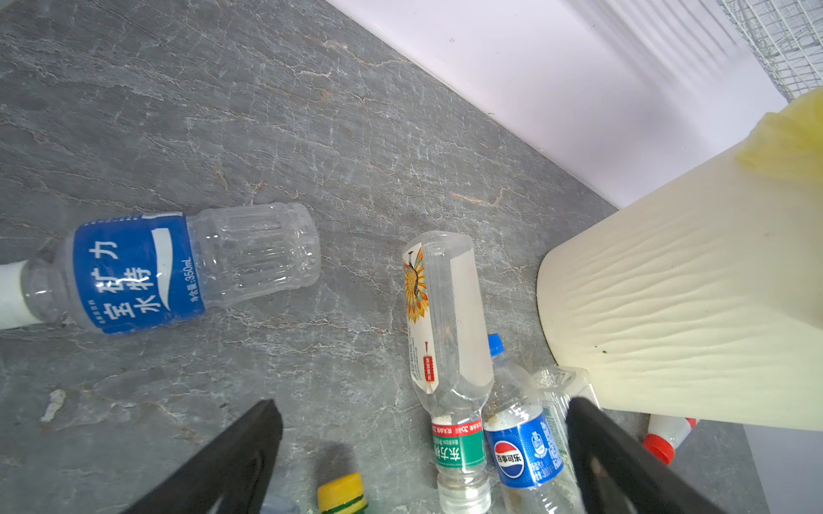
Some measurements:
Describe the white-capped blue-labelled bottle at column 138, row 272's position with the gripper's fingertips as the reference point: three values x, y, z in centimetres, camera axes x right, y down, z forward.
(-14.8, -4.1, 6.0)
